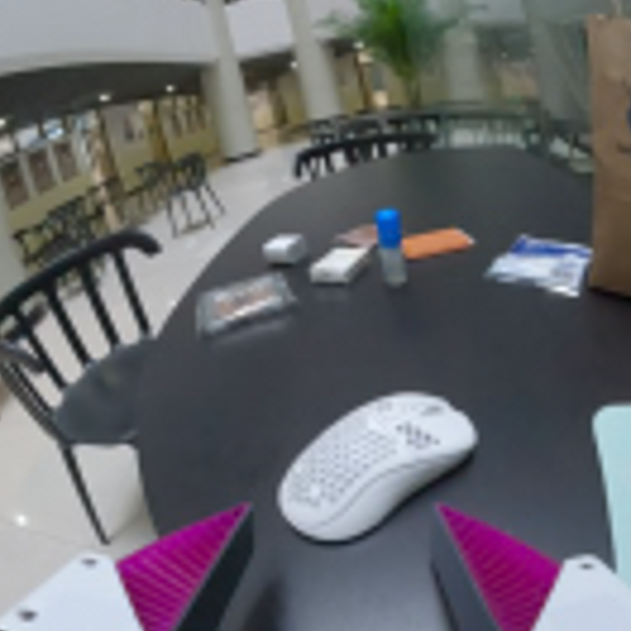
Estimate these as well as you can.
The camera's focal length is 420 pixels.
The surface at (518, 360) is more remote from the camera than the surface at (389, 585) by 13 cm.
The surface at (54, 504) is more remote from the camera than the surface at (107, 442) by 53 cm.
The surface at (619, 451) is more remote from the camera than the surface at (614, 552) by 5 cm.
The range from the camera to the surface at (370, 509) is 20 cm.
